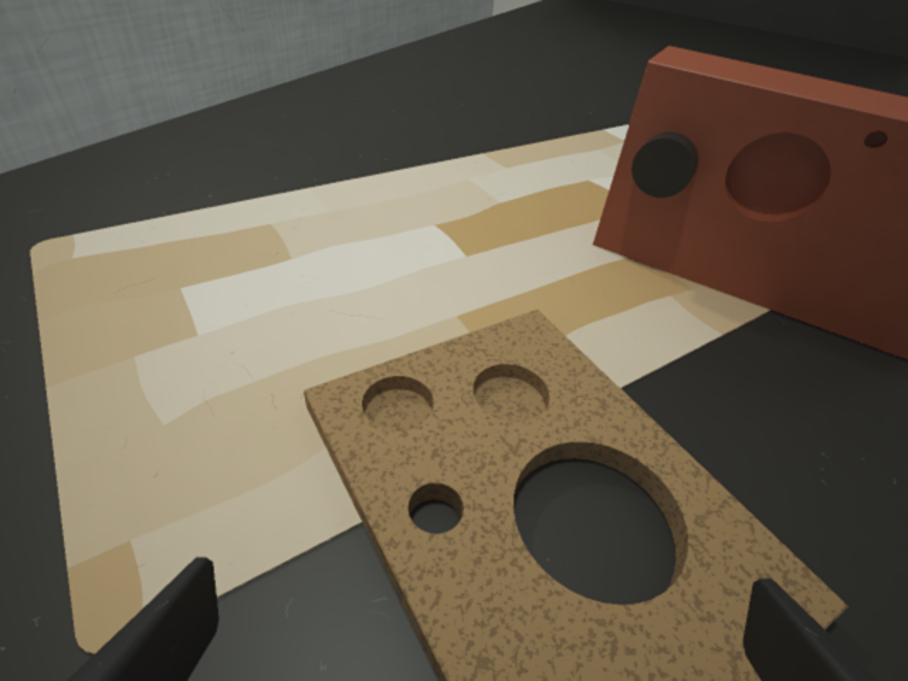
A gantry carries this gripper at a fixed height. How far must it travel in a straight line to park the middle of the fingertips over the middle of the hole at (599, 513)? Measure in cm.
Around 5.8 cm.

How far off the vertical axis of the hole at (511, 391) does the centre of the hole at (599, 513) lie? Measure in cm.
Around 5.0 cm.

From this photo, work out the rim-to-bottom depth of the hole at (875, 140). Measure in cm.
Around 0.6 cm.

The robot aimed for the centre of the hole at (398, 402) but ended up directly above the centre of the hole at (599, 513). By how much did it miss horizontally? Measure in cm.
Around 7.2 cm.

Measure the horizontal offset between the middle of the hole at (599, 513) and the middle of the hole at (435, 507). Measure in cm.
Around 4.8 cm.

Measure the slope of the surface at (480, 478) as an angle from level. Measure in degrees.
Around 0°.

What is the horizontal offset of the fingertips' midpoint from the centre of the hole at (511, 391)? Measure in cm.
Around 8.8 cm.

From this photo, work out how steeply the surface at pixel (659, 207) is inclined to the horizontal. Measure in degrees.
Around 90°.

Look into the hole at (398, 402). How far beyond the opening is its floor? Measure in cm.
Around 0.7 cm.

